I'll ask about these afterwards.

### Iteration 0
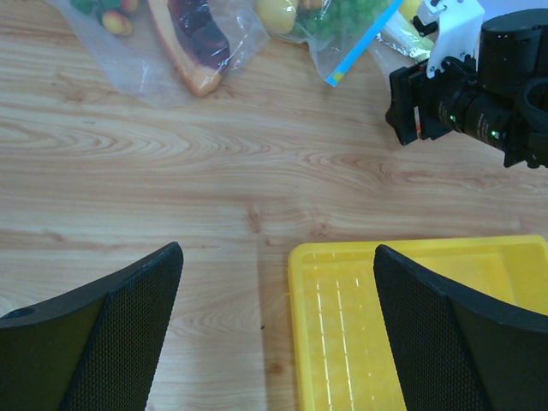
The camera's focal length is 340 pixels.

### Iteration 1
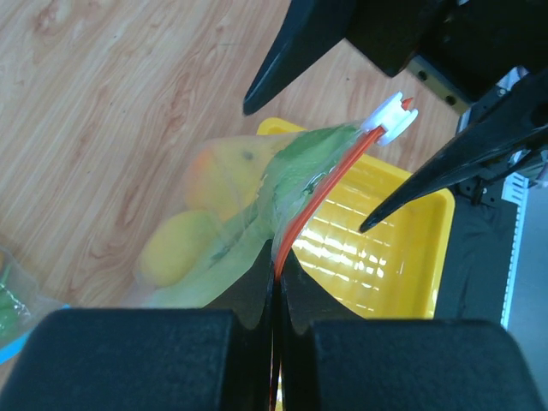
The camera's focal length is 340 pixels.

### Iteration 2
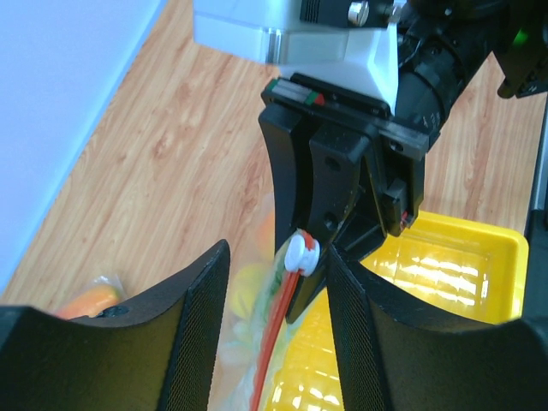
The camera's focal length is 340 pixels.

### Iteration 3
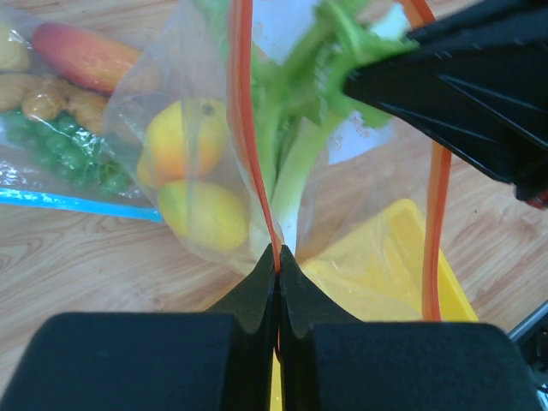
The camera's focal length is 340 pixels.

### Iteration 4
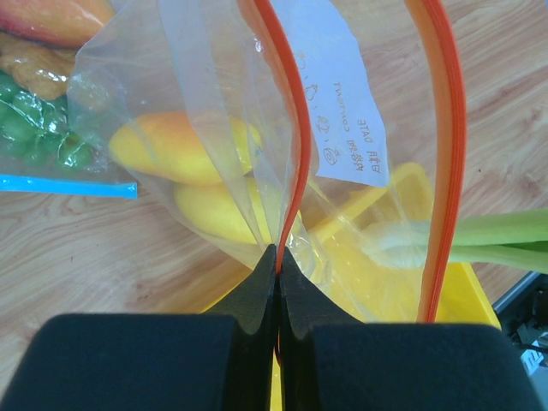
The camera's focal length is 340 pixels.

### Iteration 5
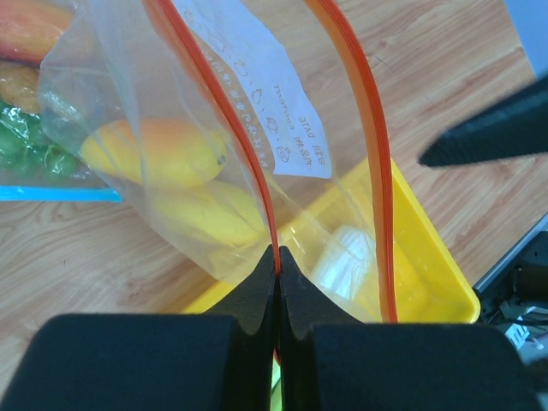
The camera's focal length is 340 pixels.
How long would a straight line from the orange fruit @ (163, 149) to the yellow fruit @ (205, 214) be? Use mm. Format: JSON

{"value_mm": 66}

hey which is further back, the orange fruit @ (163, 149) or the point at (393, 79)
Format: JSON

{"value": "point at (393, 79)"}

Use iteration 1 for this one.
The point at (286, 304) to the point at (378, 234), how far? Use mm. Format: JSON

{"value_mm": 370}

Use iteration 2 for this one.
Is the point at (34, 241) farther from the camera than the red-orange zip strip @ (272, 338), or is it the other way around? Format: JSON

{"value": "point at (34, 241)"}

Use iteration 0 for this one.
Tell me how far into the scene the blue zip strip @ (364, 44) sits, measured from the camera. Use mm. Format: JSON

{"value_mm": 455}

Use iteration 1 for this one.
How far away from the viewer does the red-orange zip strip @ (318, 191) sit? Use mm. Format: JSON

{"value_mm": 112}

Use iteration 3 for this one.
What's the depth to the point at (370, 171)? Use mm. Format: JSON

{"value_mm": 440}

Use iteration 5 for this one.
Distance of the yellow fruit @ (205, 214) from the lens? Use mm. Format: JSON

{"value_mm": 297}

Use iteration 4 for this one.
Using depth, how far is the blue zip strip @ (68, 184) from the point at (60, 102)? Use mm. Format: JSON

{"value_mm": 64}

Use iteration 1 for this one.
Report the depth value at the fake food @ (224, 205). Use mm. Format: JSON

{"value_mm": 361}

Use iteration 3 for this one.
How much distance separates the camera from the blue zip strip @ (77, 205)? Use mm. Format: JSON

{"value_mm": 310}

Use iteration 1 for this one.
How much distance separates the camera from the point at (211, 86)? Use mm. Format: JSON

{"value_mm": 426}

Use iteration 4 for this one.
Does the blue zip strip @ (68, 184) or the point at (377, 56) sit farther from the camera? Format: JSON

{"value": "point at (377, 56)"}

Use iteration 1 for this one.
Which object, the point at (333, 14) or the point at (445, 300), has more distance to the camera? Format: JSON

{"value": "point at (445, 300)"}

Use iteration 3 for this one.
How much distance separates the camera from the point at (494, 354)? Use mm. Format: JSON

{"value_mm": 31}

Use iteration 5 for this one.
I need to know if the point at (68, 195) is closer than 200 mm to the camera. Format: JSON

{"value": false}

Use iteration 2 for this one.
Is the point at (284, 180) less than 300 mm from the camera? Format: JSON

{"value": true}

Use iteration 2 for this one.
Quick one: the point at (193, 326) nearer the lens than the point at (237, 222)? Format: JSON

{"value": true}

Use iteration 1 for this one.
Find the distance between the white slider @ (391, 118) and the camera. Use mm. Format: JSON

{"value_mm": 98}

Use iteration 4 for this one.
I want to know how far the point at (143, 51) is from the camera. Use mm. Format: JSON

{"value_mm": 297}

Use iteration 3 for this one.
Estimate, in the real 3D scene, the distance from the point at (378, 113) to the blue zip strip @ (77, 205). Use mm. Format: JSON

{"value_mm": 287}

